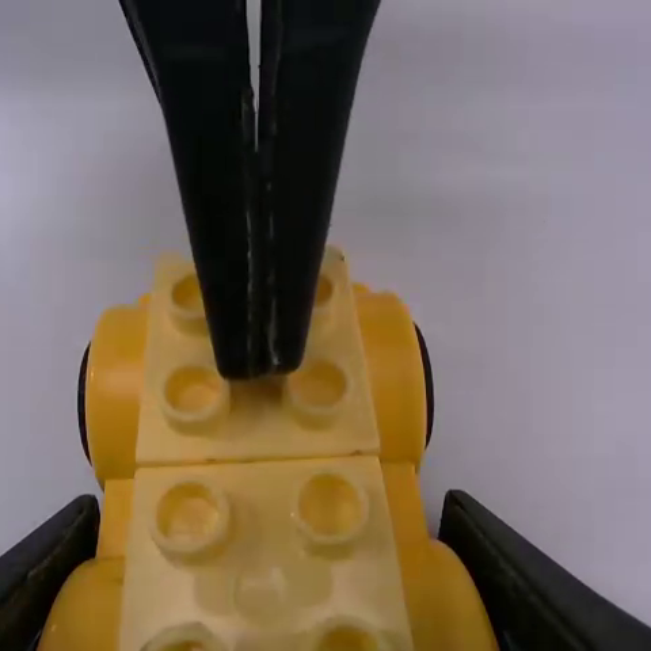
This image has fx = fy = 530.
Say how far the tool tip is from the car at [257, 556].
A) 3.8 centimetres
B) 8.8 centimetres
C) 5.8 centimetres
A)
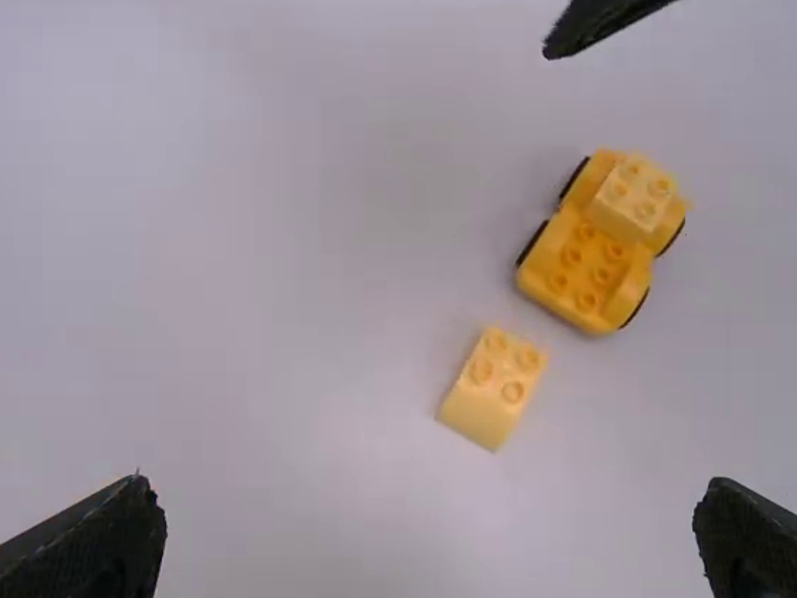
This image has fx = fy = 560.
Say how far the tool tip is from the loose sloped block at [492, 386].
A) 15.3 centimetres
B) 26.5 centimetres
A)
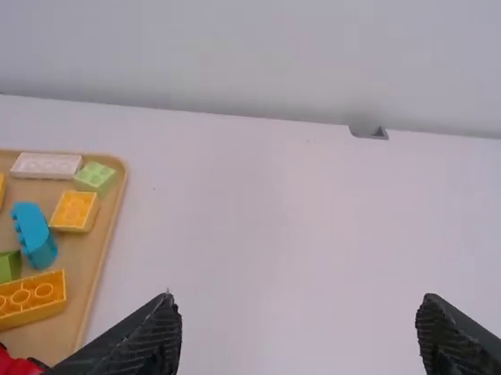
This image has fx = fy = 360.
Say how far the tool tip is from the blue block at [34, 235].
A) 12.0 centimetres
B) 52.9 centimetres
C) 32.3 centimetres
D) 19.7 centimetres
C)
